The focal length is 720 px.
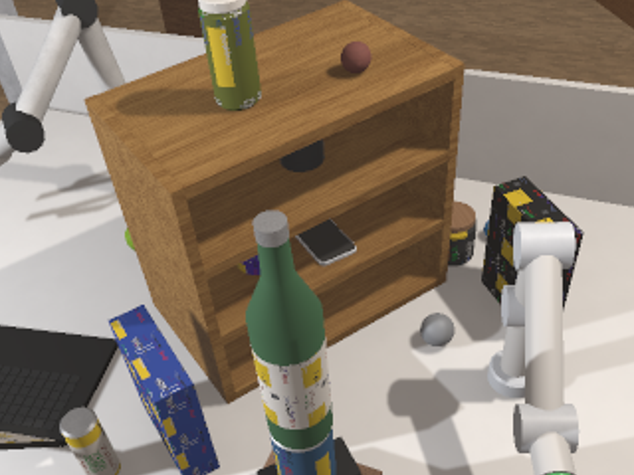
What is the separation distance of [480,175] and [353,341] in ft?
1.805

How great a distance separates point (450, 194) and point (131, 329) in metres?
0.553

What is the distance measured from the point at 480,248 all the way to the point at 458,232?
0.112 metres

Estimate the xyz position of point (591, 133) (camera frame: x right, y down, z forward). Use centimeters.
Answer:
(52.8, -19.7, 143.3)

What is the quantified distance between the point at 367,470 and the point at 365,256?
0.358 meters

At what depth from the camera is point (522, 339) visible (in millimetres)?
1055

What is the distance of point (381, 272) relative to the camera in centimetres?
133.8

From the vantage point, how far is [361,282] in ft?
4.337

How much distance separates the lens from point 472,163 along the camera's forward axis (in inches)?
62.07

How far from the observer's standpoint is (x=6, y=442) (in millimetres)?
970

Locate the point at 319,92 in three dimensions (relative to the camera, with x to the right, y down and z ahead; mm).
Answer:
(4, -199, 1026)

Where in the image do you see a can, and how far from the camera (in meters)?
[90, 446], 0.988 meters

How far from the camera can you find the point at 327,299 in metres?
1.293

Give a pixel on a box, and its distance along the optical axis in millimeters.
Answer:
(165, 392), 918 millimeters

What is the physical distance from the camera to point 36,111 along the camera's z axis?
4.192 feet

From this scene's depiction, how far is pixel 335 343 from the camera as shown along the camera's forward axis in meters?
1.236
